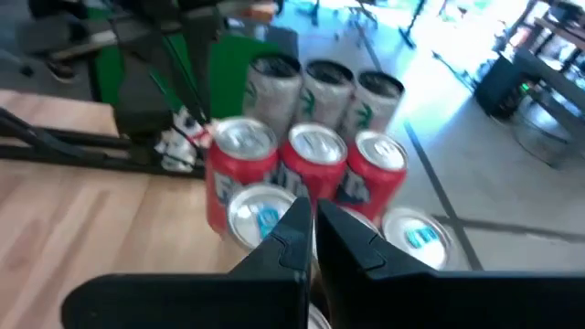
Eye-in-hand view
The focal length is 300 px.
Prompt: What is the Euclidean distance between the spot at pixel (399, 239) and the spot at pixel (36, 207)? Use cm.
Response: approx 53.0 cm

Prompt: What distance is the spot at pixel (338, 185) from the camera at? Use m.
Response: It's about 0.291 m away.

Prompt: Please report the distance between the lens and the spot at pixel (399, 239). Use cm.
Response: I'd say 20.1 cm.

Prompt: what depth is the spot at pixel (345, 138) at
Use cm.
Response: 34.5 cm, roughly.

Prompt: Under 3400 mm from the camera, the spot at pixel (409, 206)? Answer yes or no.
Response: yes

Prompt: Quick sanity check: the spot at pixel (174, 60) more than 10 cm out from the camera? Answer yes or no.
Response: yes

